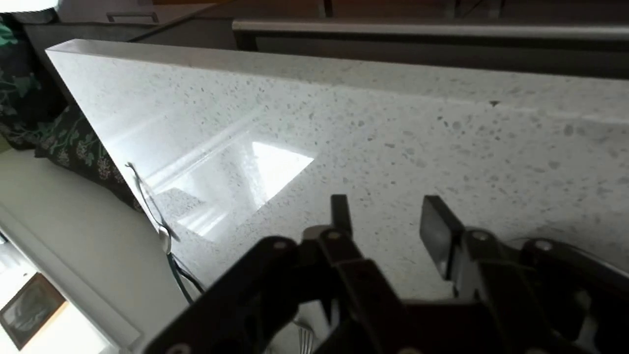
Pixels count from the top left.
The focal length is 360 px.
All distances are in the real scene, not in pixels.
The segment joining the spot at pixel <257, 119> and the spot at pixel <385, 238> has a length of 14 cm.
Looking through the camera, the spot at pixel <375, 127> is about 22 cm away.
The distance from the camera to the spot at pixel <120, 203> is 139 cm.
